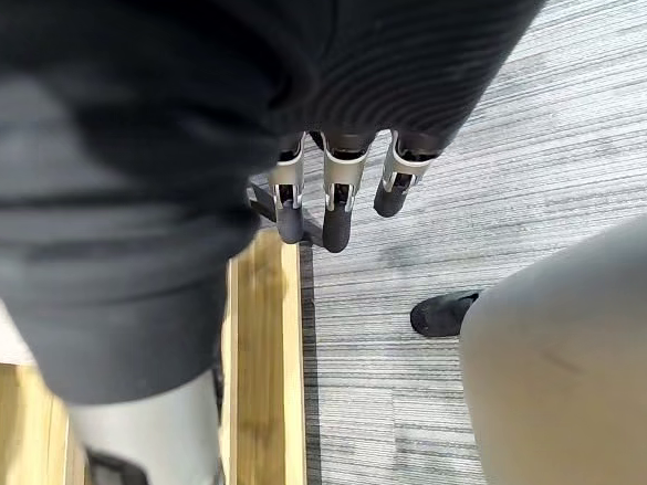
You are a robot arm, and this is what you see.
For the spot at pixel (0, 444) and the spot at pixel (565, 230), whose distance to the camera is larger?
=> the spot at pixel (565, 230)
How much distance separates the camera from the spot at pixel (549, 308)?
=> about 0.121 meters
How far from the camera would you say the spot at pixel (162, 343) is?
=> about 0.050 meters
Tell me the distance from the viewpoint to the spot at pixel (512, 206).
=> about 0.519 meters
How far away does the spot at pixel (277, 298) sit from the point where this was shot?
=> about 0.551 meters
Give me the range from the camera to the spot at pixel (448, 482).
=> about 0.484 meters
